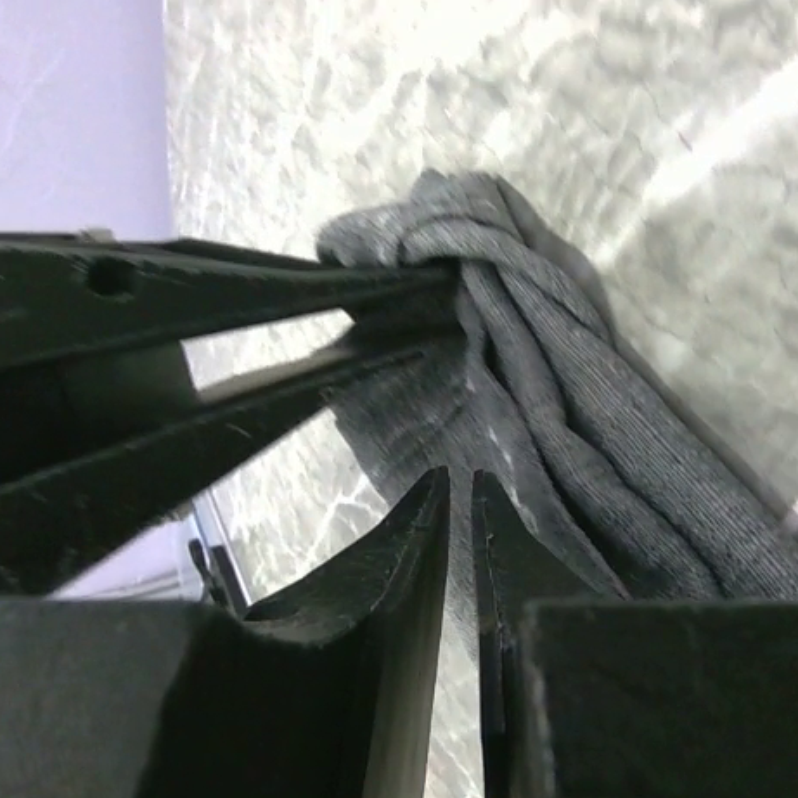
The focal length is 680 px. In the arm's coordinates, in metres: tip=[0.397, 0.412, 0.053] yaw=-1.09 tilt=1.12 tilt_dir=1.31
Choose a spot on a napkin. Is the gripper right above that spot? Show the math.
Napkin: pixel (565, 400)
Where the gripper would land: (458, 487)
Offset right in the picture: about 0.010 m
Offset up in the picture: about 0.019 m
Picture right, in the arm's axes = (cos(yaw), sin(yaw)) = (cos(-1.09), sin(-1.09)) = (0.462, -0.887)
Picture up, in the arm's axes = (-sin(yaw), cos(yaw)) = (0.887, 0.462)
Move = offset right * picture right + offset up * picture up = 0.010 * (0.462, -0.887) + 0.019 * (0.887, 0.462) = (0.021, 0.000) m
New position = tip + move = (0.397, 0.412) + (0.021, 0.000) = (0.418, 0.412) m
Distance to move = sqrt(0.021^2 + 0.000^2) = 0.021 m
Lined up (within 0.02 m)? 0.021 >= 0.02, so no
